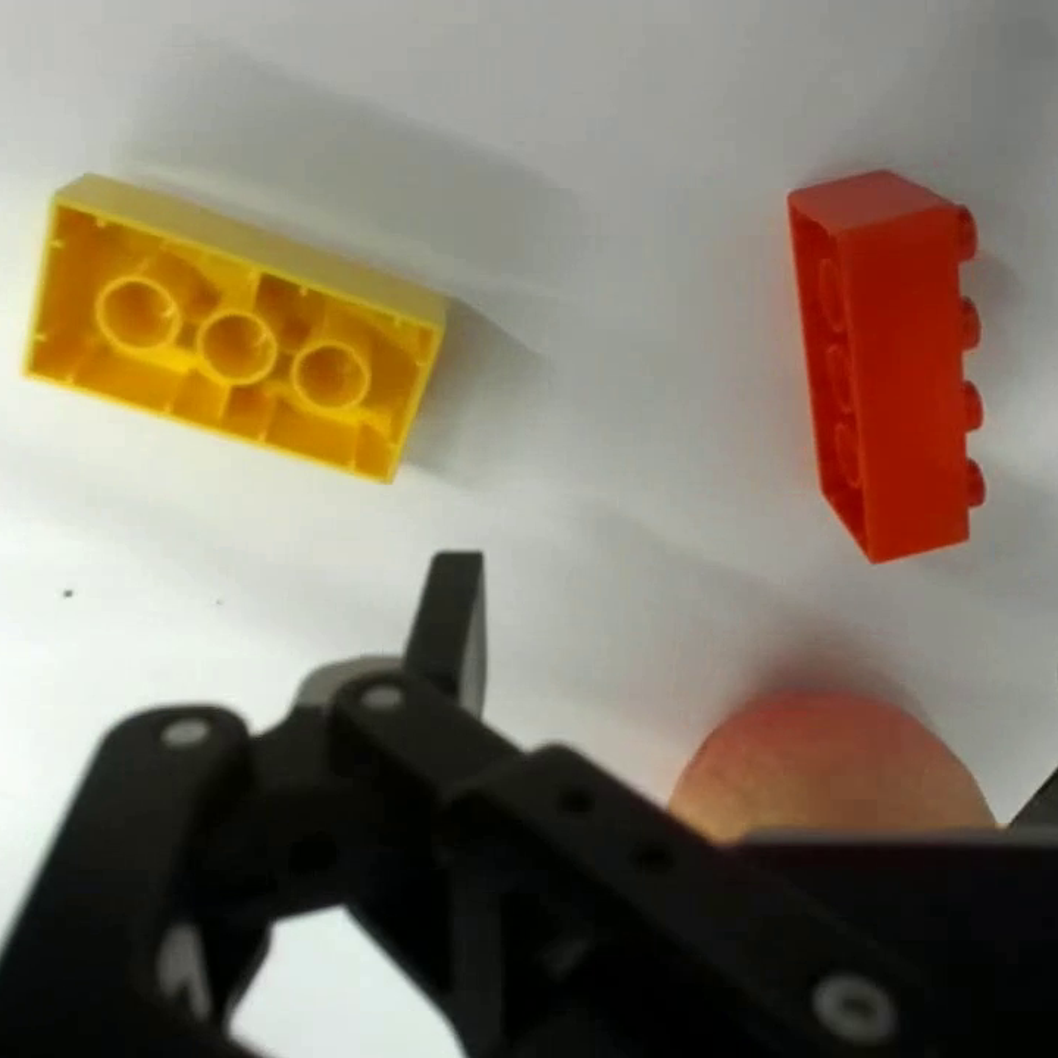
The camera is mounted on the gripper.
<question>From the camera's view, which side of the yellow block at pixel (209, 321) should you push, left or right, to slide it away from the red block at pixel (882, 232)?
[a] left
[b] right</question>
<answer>b</answer>
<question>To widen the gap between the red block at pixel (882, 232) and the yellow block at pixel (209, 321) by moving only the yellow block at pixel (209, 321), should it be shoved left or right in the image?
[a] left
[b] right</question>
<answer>a</answer>
